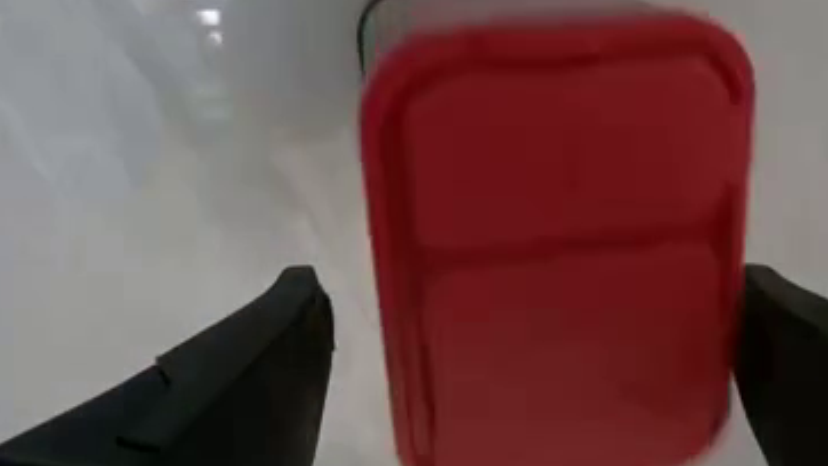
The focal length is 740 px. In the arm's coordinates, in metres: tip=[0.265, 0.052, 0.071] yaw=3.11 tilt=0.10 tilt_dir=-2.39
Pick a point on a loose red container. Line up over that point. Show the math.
Loose red container: pixel (556, 254)
Spot straight below the gripper: (529, 309)
Gap right in the image: about -0.001 m
Gap up in the image: about 0.017 m
Image right, in the arm's axes = (cos(yaw), sin(yaw)) = (cos(3.11), sin(3.11)) = (-1.000, 0.032)
Image up, in the arm's axes = (-sin(yaw), cos(yaw)) = (-0.032, -1.000)
Move = gap right * image right + gap up * image up = -0.001 * (-1.000, 0.032) + 0.017 * (-0.032, -1.000) = (0.000, -0.017) m
Goal = tip + move = (0.265, 0.052) + (0.000, -0.017) = (0.265, 0.035) m
Distance to move = sqrt(0.000^2 + (-0.017)^2) = 0.017 m
Lined up to begin with (within 0.02 m)? 0.017 < 0.02, so yes
